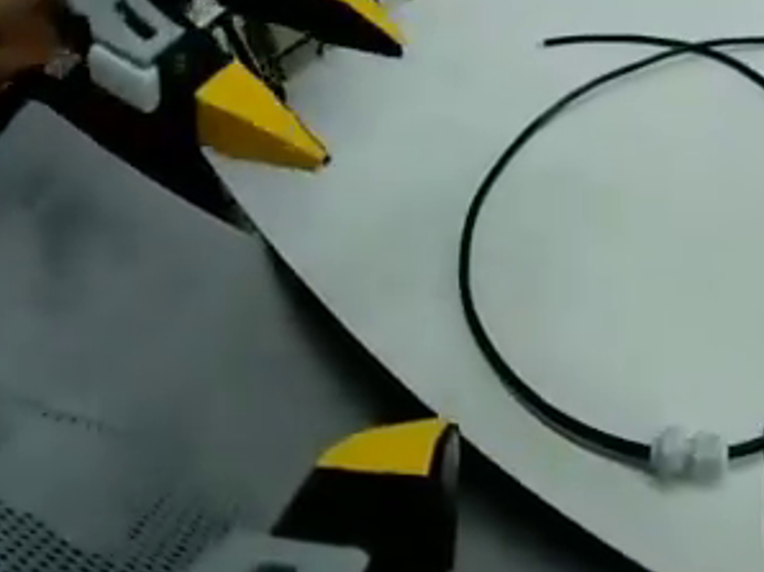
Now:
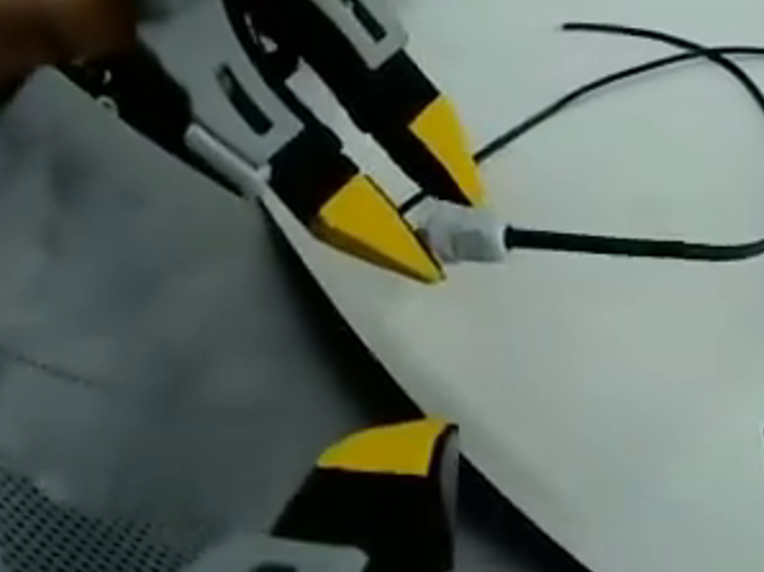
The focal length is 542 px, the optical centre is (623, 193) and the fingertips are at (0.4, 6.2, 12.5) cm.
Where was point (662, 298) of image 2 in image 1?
[667, 281]
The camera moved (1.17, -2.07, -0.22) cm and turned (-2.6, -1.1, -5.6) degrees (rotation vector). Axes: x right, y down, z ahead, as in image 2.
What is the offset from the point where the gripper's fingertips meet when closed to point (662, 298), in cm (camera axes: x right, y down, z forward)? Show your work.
Same point in image 1: (667, 281)
Lens distortion: small
Corrected for the turn = (667, 281) rotated by (2.6, 1.1, 5.6) degrees = (670, 260)
Disparity in y = 260 - 298 = -38 px
Pixels from centre = 260 - 193 = 67 px
Depth = (focal length * move down - pixels from centre * move ahead) / disparity = (542 * (-2.07) - 67 * (-0.22)) / (-38) = (-1121.94 - (-14.74)) / (-38) = -1107.2 / (-38) = 29.1 cm
Right of the camera = (x - centre x) * depth / focal length = (662 - 623) * 29.1 / 542 = 2.1 cm
Down from the camera = (y - centre y) * depth / focal length = (298 - 193) * 29.1 / 542 = 5.6 cm
From the fingertips = (right, down, depth) - fingertips = (2.1, 5.6, 29.1) - (0.4, 6.2, 12.5) = (1.7, -0.6, 16.6) cm
Between the fingers? no
